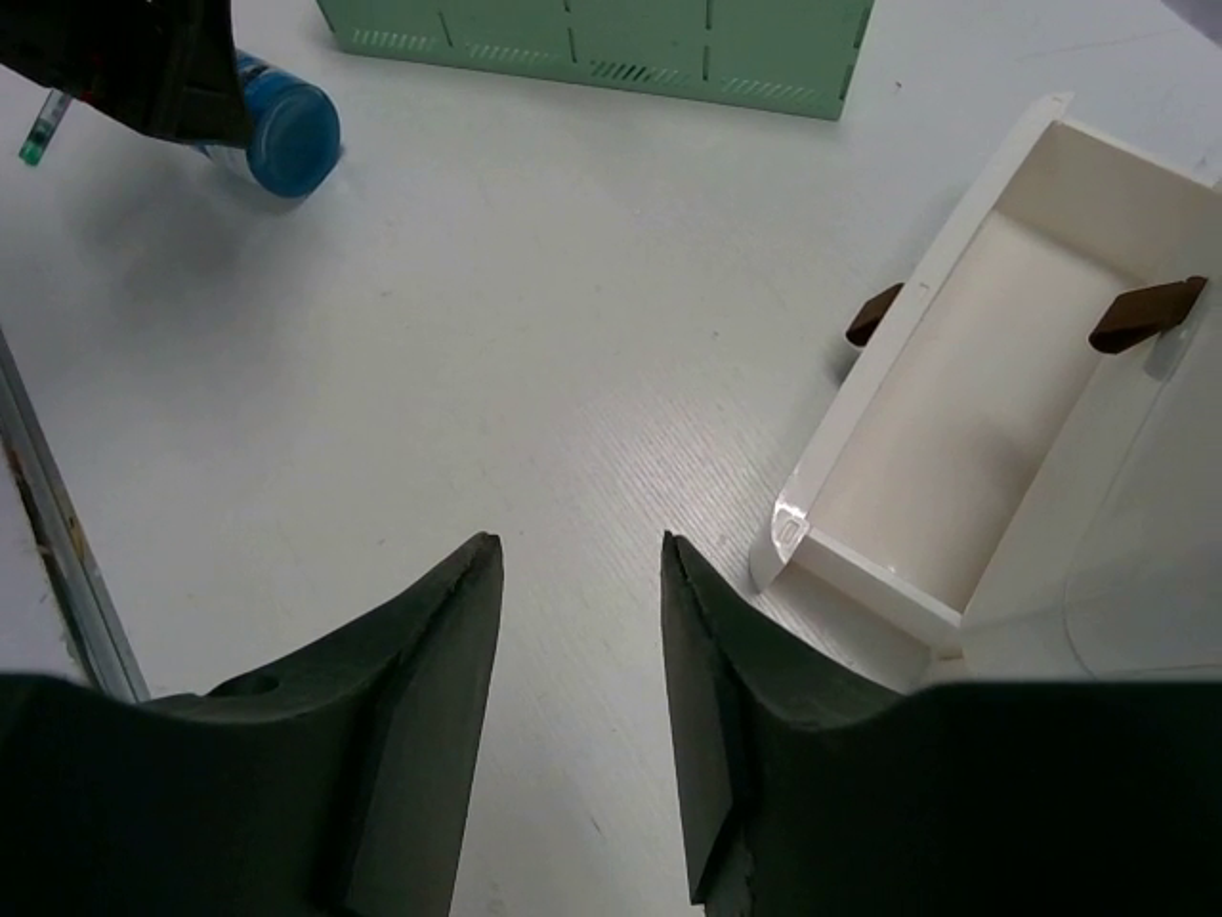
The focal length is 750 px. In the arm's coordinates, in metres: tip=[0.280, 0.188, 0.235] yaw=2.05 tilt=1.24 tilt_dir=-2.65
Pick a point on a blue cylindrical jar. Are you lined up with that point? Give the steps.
Blue cylindrical jar: at (291, 153)
Going straight down, the gripper lands at: (623, 664)
Error right in the image ~ -0.189 m
Error up in the image ~ 0.281 m
Image right, in the arm's axes = (cos(yaw), sin(yaw)) = (cos(2.05), sin(2.05)) = (-0.461, 0.887)
Image up, in the arm's axes = (-sin(yaw), cos(yaw)) = (-0.887, -0.461)
Move = error right * image right + error up * image up = -0.189 * (-0.461, 0.887) + 0.281 * (-0.887, -0.461) = (-0.162, -0.297) m
New position = tip + move = (0.280, 0.188) + (-0.162, -0.297) = (0.118, -0.109) m
Distance to move = sqrt((-0.162)**2 + (-0.297)**2) = 0.338 m
Lined up (within 0.02 m)? 0.338 >= 0.02, so no
